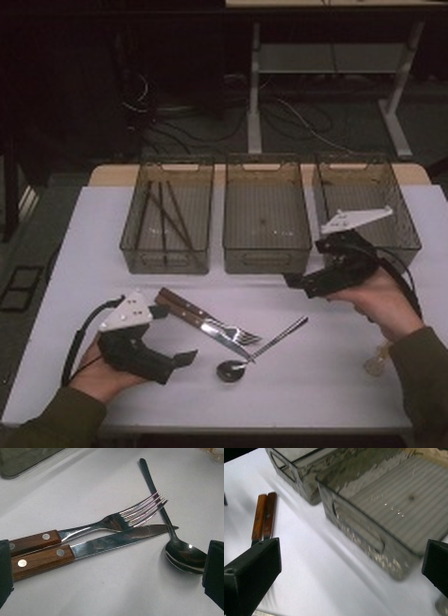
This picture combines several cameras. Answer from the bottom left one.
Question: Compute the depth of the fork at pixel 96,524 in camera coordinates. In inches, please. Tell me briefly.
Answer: The fork at pixel 96,524 sits 7.3 inches from the camera.

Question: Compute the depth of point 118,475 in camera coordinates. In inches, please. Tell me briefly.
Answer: Point 118,475 sits 9.9 inches from the camera.

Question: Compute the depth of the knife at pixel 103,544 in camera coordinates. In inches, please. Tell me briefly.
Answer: The knife at pixel 103,544 sits 6.7 inches from the camera.

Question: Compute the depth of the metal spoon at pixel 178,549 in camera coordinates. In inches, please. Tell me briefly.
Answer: The metal spoon at pixel 178,549 sits 6.9 inches from the camera.

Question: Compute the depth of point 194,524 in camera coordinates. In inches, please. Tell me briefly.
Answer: Point 194,524 sits 8.5 inches from the camera.

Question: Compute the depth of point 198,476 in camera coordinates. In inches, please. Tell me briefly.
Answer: Point 198,476 sits 11.0 inches from the camera.

